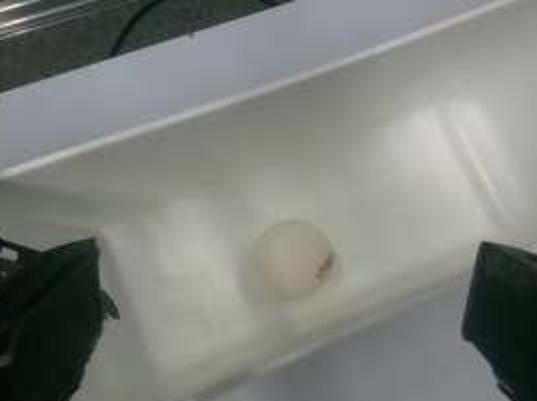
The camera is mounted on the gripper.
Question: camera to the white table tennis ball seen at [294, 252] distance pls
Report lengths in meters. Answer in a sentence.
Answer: The distance from the camera to the white table tennis ball seen at [294, 252] is 0.245 meters.

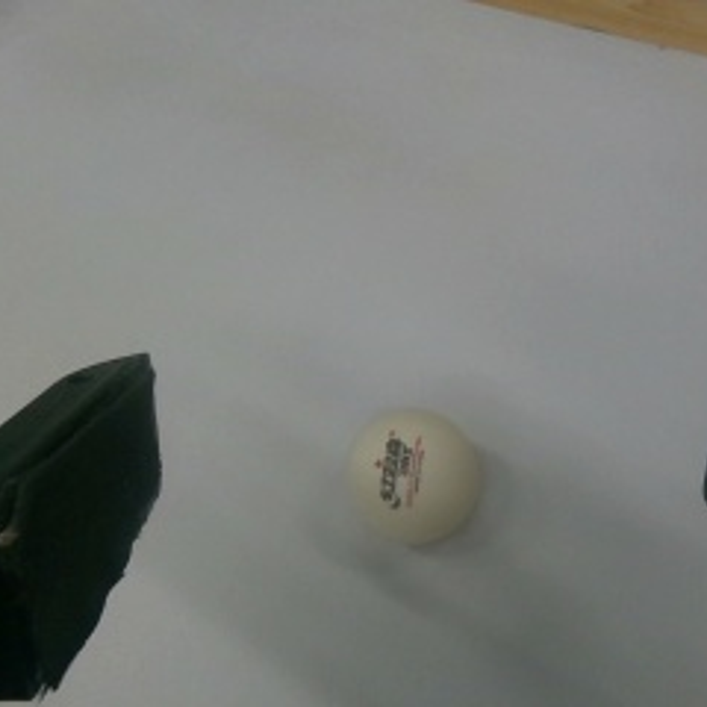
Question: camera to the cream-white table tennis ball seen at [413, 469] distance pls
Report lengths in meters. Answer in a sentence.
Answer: The distance from the camera to the cream-white table tennis ball seen at [413, 469] is 0.175 meters.

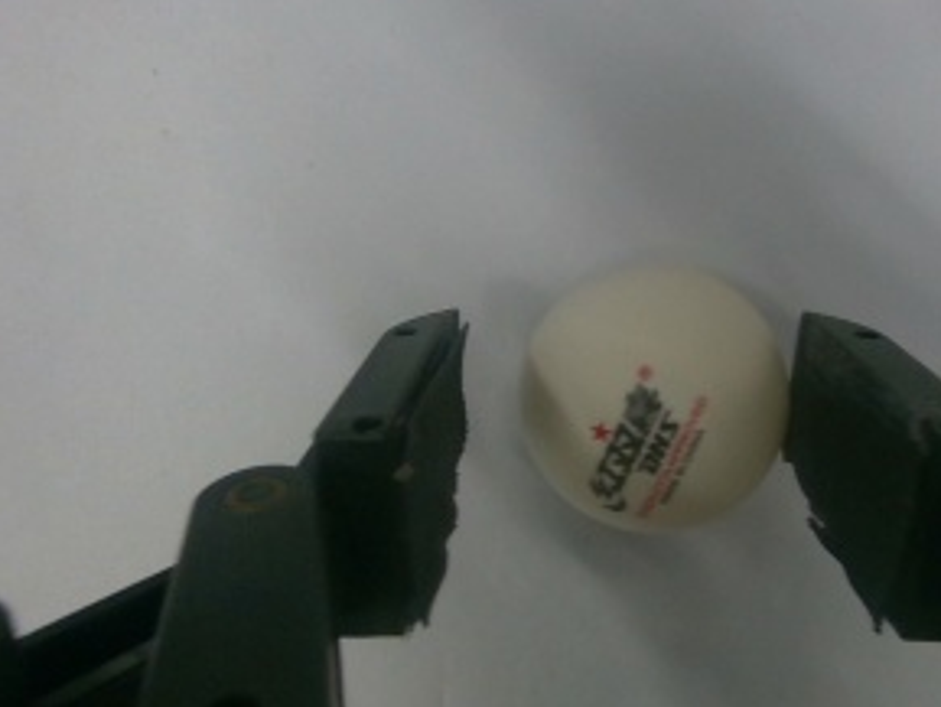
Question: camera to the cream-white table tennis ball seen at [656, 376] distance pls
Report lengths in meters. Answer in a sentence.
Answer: The distance from the camera to the cream-white table tennis ball seen at [656, 376] is 0.087 meters.

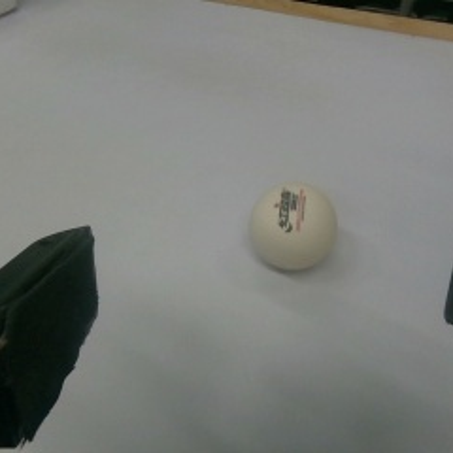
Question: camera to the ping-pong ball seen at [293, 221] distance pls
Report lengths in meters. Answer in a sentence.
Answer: The distance from the camera to the ping-pong ball seen at [293, 221] is 0.172 meters.

